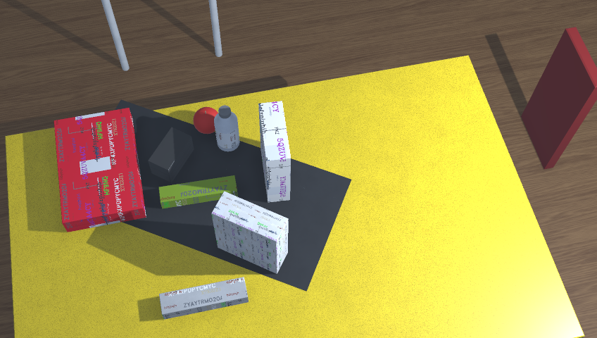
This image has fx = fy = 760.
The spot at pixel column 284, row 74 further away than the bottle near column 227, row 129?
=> Yep
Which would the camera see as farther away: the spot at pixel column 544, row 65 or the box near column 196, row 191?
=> The spot at pixel column 544, row 65
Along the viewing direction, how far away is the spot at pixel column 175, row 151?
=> Around 1.85 meters
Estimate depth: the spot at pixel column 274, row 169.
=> Around 1.72 meters
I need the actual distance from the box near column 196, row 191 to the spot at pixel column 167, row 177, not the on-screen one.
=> Around 0.09 meters
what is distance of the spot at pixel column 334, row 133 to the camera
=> Around 1.97 meters
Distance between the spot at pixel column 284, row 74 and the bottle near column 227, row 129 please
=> Around 1.26 meters
